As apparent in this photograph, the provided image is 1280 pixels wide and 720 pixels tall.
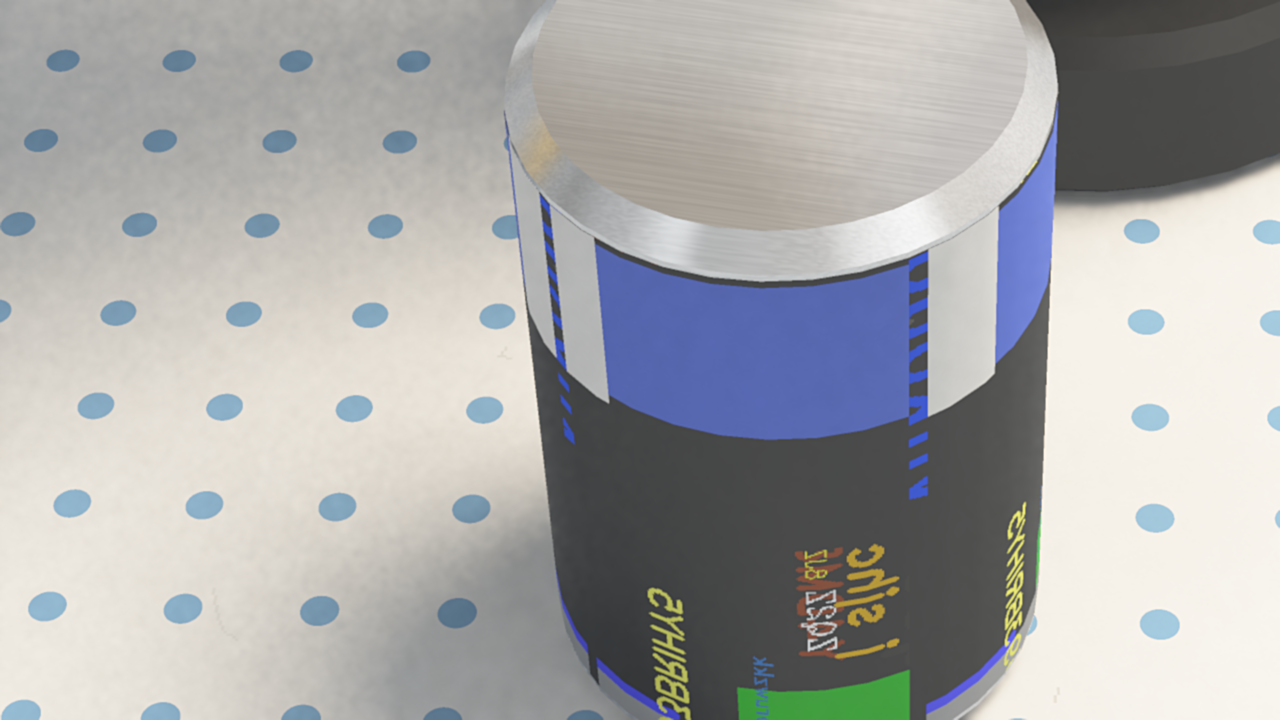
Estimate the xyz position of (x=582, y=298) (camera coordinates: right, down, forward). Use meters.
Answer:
(-0.008, -0.008, 0.460)

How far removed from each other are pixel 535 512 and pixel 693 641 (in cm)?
6.6

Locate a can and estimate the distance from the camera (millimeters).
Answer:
[789,344], 450 millimeters

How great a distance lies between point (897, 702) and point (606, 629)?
0.044 meters

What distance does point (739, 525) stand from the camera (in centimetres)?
47.6

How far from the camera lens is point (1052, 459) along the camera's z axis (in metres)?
0.559

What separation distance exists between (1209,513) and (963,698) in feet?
0.195

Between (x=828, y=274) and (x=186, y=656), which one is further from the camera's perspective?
(x=186, y=656)

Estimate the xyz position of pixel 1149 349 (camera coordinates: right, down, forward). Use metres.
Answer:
(0.084, -0.002, 0.575)

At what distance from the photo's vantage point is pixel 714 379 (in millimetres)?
456

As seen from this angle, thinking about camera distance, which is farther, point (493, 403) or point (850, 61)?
point (493, 403)

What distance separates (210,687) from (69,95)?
144mm

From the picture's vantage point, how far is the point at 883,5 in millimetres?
470

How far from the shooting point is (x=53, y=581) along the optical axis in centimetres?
55.3

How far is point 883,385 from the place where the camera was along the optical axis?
1.503 feet

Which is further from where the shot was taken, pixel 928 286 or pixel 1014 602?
pixel 1014 602

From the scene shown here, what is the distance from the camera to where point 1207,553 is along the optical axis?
21.40 inches

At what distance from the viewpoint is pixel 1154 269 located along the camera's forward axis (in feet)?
1.928
